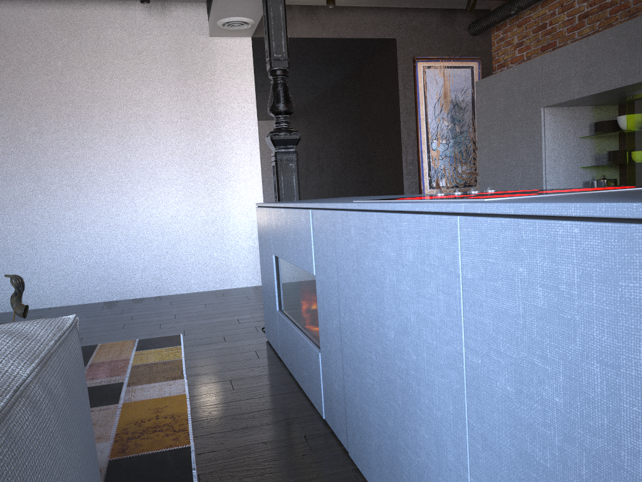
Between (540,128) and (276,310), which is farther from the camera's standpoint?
(540,128)

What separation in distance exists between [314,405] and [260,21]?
13.9 ft

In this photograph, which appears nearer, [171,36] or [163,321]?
[163,321]

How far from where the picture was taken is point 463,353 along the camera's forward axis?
1016 mm

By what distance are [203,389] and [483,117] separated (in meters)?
3.66

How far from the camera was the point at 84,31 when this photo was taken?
498 centimetres

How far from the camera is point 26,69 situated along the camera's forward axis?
4885mm

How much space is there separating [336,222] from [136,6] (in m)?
4.32

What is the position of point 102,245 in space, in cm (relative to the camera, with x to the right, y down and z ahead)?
(-202, 0, 515)

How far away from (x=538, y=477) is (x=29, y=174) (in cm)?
515

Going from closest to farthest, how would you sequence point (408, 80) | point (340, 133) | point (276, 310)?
point (276, 310), point (408, 80), point (340, 133)

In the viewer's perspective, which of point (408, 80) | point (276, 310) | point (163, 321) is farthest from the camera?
point (408, 80)

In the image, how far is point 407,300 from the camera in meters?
1.24

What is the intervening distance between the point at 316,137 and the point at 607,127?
5455 mm

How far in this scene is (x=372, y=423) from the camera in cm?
156

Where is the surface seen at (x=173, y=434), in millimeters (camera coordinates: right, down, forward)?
(-552, 713, 2089)

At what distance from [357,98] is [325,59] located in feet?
2.52

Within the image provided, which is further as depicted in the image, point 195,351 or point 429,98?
point 429,98

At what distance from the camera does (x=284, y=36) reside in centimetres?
352

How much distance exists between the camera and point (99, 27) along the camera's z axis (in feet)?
16.5

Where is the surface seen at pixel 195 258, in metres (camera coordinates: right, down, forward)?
(-1.22, 0.13, 5.38)

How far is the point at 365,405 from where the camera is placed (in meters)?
1.61

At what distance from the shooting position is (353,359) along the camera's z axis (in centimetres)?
169
